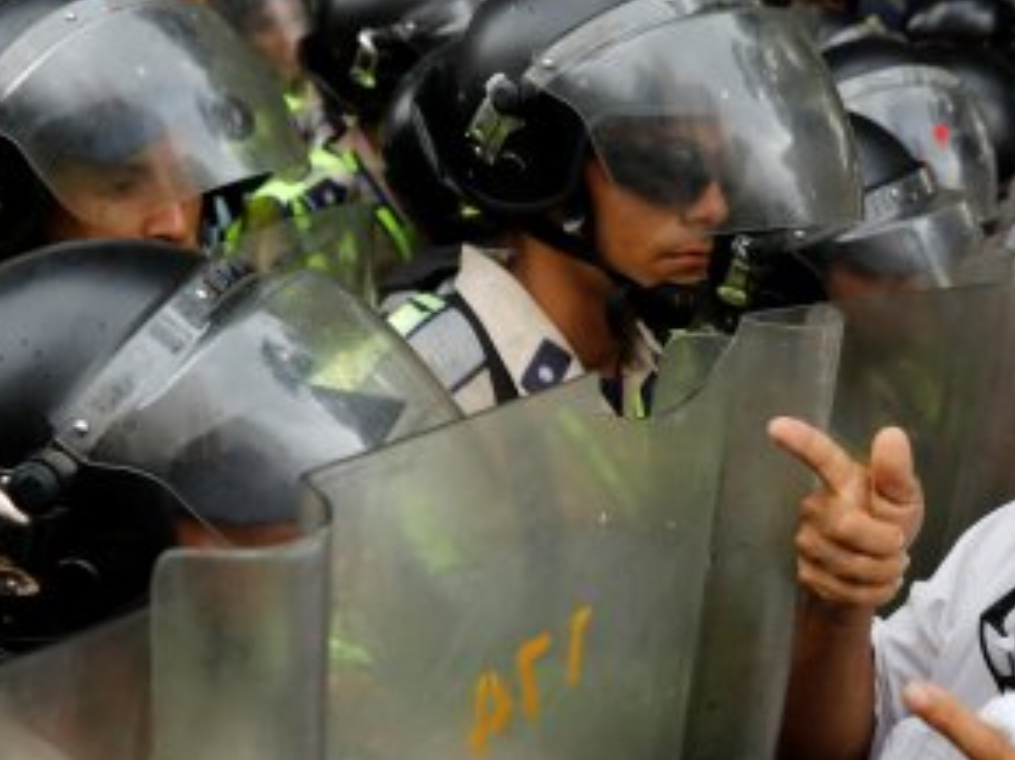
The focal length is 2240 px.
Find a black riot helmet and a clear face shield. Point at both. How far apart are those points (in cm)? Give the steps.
Black riot helmet: at (113, 432), depth: about 115.6 cm
Clear face shield: at (250, 394), depth: about 116.8 cm
Difference in the image plane: about 7.2 cm
Depth difference = 116.8 - 115.6 = 1.2 cm
Distance = sqrt(difference in the image plane^2 + depth difference^2) = sqrt(7.2^2 + 1.2^2) = 7.3 cm
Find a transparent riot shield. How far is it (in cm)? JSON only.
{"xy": [953, 390], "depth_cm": 160.8}
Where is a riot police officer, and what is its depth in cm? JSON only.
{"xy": [614, 162], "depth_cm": 165.4}
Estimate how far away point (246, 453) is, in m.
1.155
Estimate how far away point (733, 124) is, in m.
1.670
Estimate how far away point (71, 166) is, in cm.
185.4
